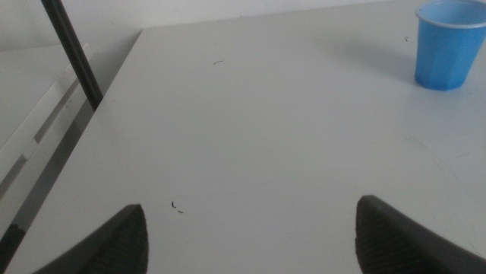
If a bug swapped left and right in a detector, which object would it wrongly call the right one, the dark rod at column 88, row 81 or the cup at column 451, row 18? Answer in JSON.
Answer:
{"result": "the dark rod"}
If a robot asked for the item further left, in the camera's view, chose wrongly, which did it take, the cup at column 451, row 18 or the dark rod at column 88, row 81? Answer in JSON.
Answer:
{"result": "the cup"}
